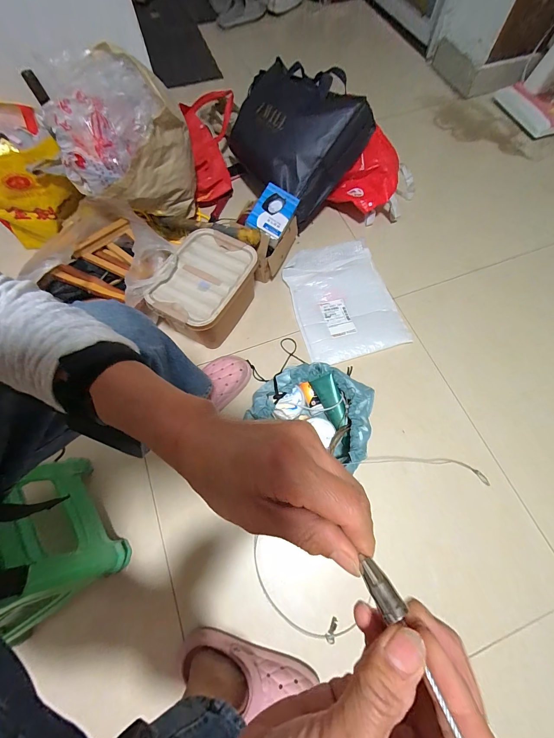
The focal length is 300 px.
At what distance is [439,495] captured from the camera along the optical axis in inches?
28.50

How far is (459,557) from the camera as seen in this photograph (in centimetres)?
68.8

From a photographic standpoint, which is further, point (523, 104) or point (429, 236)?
point (523, 104)

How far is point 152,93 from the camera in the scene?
684 mm

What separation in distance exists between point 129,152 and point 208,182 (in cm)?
32.2

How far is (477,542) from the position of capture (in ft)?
2.262

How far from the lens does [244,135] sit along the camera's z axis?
100.6 cm

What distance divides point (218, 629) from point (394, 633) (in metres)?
0.632

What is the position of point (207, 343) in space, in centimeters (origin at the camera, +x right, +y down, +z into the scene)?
(-19.1, -6.9, 82.4)

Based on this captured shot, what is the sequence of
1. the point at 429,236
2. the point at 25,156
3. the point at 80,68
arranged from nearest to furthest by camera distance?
1. the point at 80,68
2. the point at 25,156
3. the point at 429,236

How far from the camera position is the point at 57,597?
0.528 meters

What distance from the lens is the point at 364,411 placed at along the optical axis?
0.753 metres

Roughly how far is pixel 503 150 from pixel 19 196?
1.620 meters

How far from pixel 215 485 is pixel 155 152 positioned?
836mm

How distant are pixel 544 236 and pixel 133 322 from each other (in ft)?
4.295

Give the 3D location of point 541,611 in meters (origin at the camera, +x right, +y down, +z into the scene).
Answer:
(0.549, 0.503, 0.625)

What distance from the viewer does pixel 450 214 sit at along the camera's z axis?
1034 mm

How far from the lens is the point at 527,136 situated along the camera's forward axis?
3.811ft

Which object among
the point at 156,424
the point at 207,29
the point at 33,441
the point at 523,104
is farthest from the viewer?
the point at 207,29

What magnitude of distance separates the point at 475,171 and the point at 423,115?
0.329 m

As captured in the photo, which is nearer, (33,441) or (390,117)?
(33,441)

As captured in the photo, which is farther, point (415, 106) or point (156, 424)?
point (415, 106)

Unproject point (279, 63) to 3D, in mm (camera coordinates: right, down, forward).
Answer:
(7, -950, 936)
